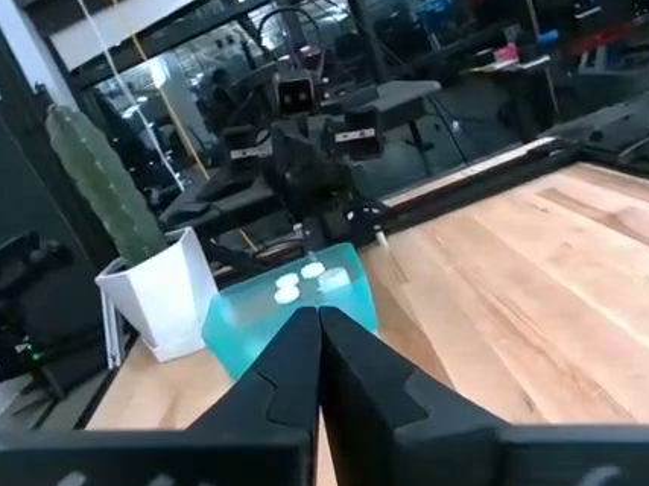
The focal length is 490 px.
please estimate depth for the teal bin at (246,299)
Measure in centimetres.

around 60.3 cm

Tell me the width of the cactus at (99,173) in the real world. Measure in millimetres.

around 61 mm

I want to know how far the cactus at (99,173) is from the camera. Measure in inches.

around 24.2 in

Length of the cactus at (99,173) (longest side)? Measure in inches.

around 8.7 in

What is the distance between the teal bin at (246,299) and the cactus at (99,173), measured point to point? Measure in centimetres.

around 24.2 cm

